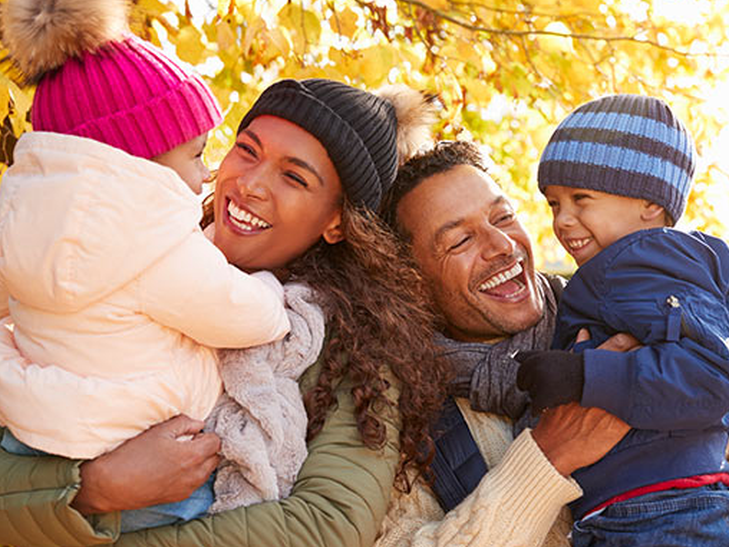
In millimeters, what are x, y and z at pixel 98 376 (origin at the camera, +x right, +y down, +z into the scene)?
(-559, 217, 1757)

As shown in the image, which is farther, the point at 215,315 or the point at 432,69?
the point at 432,69

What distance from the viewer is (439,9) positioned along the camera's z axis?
3.49 metres

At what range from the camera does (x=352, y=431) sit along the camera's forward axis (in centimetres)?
207

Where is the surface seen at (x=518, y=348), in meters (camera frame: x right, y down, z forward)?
(0.48, 0.23, 2.58)

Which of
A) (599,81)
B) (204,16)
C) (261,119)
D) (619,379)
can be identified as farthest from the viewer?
(599,81)

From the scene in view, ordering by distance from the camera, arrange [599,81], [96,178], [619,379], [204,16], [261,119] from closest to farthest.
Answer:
1. [96,178]
2. [619,379]
3. [261,119]
4. [204,16]
5. [599,81]

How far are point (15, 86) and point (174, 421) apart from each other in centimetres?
113

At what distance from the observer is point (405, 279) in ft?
8.21

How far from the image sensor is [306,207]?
7.87ft

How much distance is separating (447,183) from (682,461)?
46.0 inches

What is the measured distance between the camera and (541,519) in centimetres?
215

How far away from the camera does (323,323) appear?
2.16 m

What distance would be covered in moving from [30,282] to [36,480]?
0.46 metres

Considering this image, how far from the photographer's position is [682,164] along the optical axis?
2341 mm

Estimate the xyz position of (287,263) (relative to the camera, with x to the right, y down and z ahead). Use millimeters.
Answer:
(-228, -30, 2473)

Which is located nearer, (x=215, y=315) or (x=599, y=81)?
(x=215, y=315)

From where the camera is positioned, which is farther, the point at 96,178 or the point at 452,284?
the point at 452,284

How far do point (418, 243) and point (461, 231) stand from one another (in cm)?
16

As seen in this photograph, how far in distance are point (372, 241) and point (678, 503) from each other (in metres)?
1.07

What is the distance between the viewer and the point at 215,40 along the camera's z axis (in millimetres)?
3291

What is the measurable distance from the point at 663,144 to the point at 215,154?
1.98 metres

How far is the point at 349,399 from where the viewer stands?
2129mm
